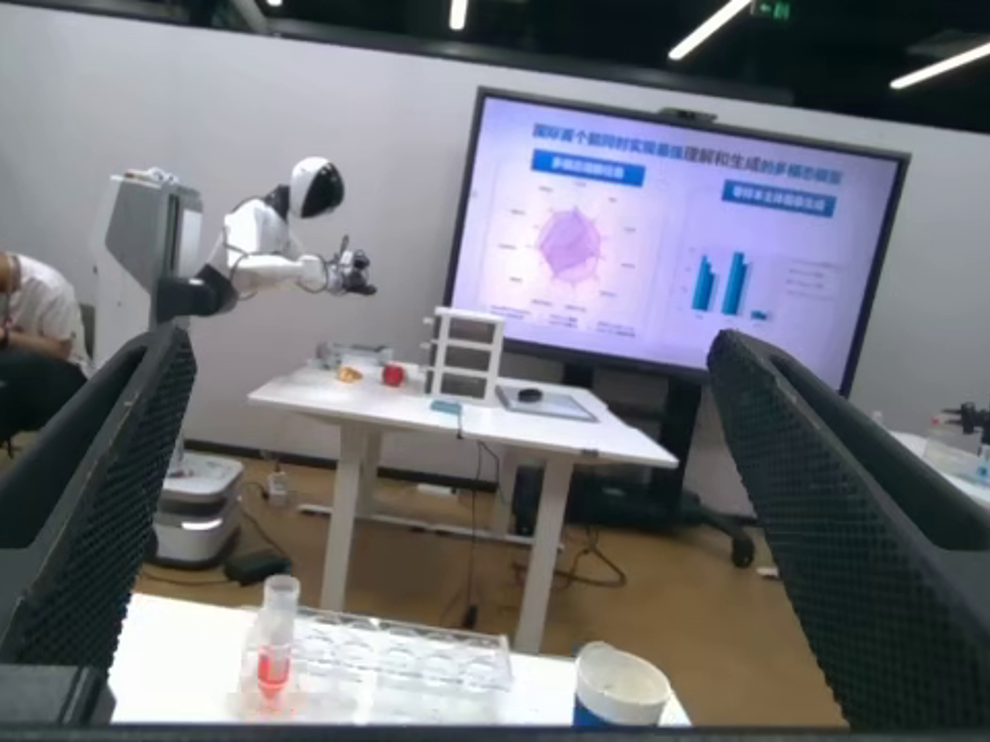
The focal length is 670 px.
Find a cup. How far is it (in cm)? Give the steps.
Position in the image: (623, 691)
Endpoints: (578, 684), (669, 684)
Size in pixels = 669 − 578 = 91 px
Actual size ≈ 7.9 cm
Depth = focal length × actual size ÷ size in pixels = 670 × 7.9 ÷ 91 = 58.2 cm
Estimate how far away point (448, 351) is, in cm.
227.1
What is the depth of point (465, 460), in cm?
371.3
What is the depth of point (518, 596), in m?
2.479
